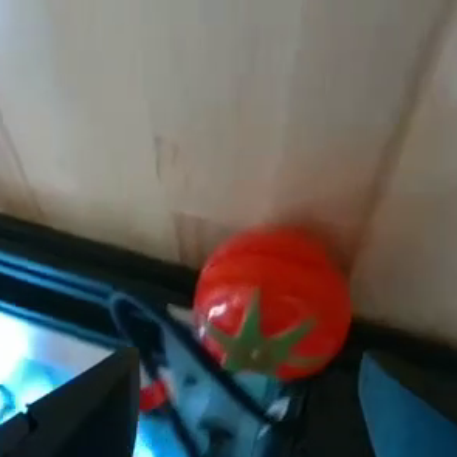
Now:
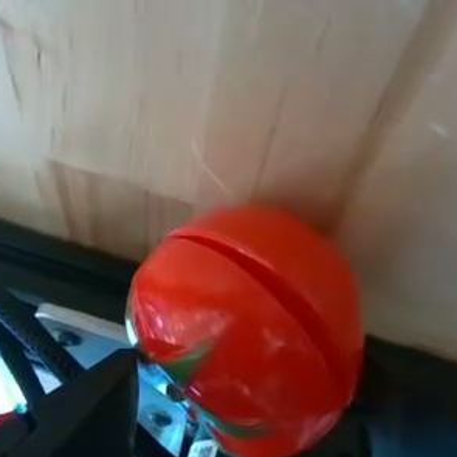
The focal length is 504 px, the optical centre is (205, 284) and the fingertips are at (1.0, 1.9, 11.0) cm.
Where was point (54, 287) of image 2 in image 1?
[169, 294]
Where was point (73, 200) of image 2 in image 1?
[186, 236]
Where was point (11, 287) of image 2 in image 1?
[143, 295]
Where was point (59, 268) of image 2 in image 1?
[172, 282]
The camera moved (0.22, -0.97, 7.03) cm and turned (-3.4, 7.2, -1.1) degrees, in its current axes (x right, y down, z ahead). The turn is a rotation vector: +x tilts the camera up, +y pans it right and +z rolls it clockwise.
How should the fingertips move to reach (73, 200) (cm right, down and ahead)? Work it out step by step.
Same point in image 1: (186, 236)
Lens distortion: small
Without the rotation = (186, 236) rotated by (3.4, -7.2, 1.1) degrees = (123, 204)
Parallax in x = 123 - 73 = 50 px
Pixels from centre = 123 - 205 = -82 px
Depth = (focal length * move right - pixels from centre * move ahead) / parallax = (504 * 0.22 - (-82) * 7.03) / 50 = (110.88 - (-576.46)) / 50 = 687.34 / 50 = 13.7 cm
Right of the camera = (x - centre x) * depth / focal length = (73 - 205) * 13.7 / 504 = -3.6 cm
Down from the camera = (y - centre y) * depth / focal length = (200 - 284) * 13.7 / 504 = -2.3 cm
From the fingertips = (right, down, depth) - fingertips = (-3.6, -2.3, 13.7) - (1.0, 1.9, 11.0) = (-4.6, -4.2, 2.7) cm
If I closed now, would that point be between the fingertips? no
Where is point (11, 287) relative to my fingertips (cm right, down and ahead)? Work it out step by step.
Same point in image 1: (143, 295)
Lens distortion: small
Without the rotation = (143, 295) rotated by (3.4, -7.2, 1.1) degrees = (77, 263)
Parallax in x = 77 - 11 = 66 px
Pixels from centre = 77 - 205 = -128 px
Depth = (focal length * move right - pixels from centre * move ahead) / parallax = (504 * 0.22 - (-128) * 7.03) / 66 = (110.88 - (-899.84)) / 66 = 1010.72 / 66 = 15.3 cm
Right of the camera = (x - centre x) * depth / focal length = (11 - 205) * 15.3 / 504 = -5.9 cm
Down from the camera = (y - centre y) * depth / focal length = (287 - 284) * 15.3 / 504 = 0.1 cm
From the fingertips = (right, down, depth) - fingertips = (-5.9, 0.1, 15.3) - (1.0, 1.9, 11.0) = (-6.9, -1.8, 4.3) cm
If I closed now, would that point be between the fingertips? no
